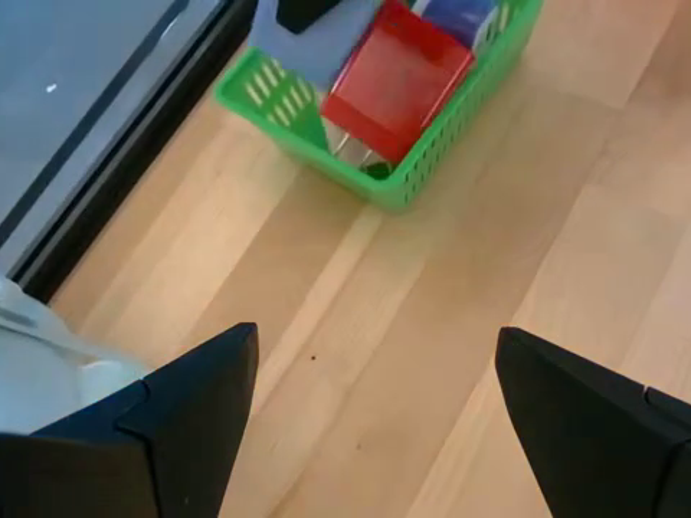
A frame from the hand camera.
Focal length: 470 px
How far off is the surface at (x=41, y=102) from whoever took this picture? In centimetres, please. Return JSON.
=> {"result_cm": 165.5}
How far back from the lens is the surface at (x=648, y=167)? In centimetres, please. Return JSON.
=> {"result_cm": 22.8}
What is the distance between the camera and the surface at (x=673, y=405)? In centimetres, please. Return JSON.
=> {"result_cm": 6.9}
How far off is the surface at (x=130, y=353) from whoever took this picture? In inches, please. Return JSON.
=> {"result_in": 10.1}
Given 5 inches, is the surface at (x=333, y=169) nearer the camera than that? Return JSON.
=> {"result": false}
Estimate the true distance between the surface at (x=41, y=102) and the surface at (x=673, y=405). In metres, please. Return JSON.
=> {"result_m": 2.050}
